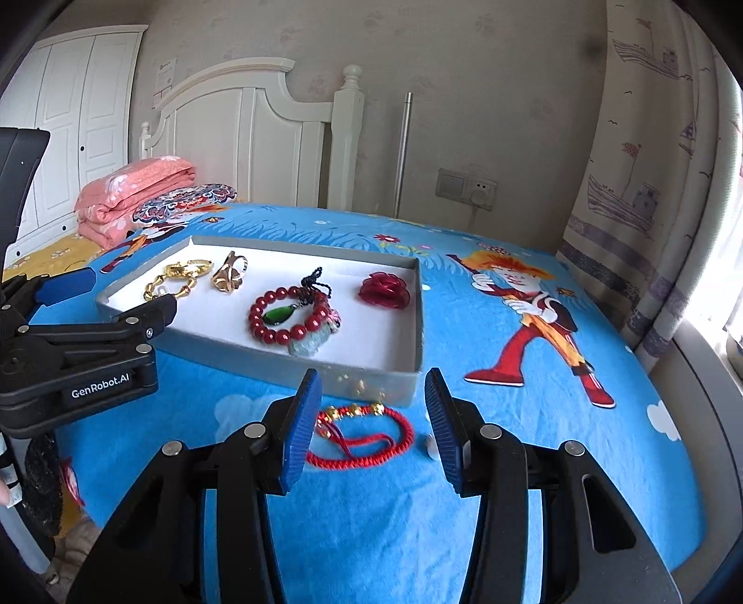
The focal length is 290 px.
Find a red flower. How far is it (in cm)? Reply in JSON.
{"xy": [385, 290], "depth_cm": 25.5}
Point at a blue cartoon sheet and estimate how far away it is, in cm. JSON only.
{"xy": [517, 340], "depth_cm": 24.8}
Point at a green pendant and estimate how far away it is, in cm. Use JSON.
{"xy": [274, 317], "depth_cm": 22.6}
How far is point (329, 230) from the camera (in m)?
0.458
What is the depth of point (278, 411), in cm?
8.7
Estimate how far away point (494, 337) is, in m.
0.250
